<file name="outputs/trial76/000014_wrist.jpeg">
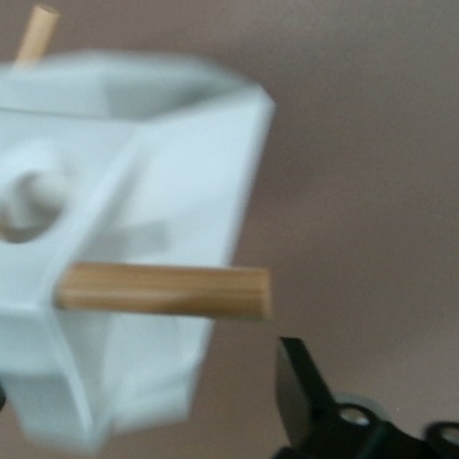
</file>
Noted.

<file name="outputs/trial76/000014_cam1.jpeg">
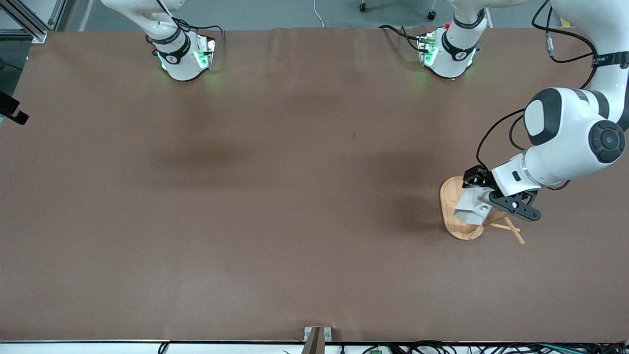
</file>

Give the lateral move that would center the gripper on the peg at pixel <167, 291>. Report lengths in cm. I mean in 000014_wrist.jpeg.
right by 1.0 cm

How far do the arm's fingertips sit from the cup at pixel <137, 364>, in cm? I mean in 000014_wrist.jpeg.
1.4 cm

